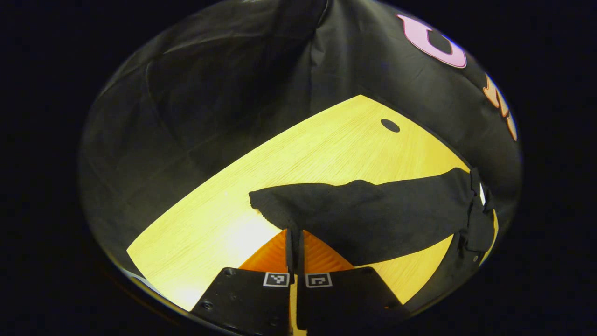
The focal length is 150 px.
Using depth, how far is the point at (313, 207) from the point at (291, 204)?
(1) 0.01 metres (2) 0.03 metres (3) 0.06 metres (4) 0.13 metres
(2)
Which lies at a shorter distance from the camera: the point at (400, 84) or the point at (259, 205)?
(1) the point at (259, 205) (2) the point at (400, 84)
(1)
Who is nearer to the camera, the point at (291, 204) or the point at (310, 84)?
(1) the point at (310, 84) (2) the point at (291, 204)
(2)
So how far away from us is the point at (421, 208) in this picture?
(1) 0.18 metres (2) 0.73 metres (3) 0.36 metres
(1)
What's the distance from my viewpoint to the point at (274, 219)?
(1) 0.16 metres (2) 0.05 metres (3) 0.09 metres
(1)
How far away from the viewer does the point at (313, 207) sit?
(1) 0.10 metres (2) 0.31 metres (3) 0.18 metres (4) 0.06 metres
(3)
